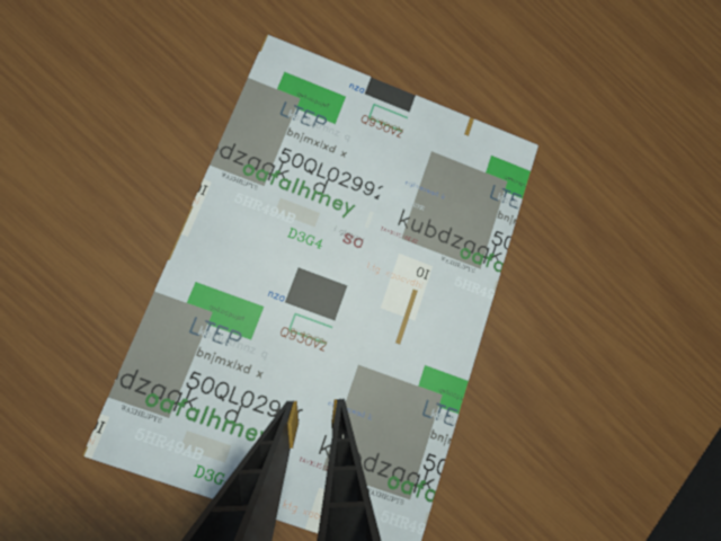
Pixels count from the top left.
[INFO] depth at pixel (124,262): 33.1 centimeters
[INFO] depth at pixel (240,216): 34.7 centimeters
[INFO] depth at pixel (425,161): 37.3 centimeters
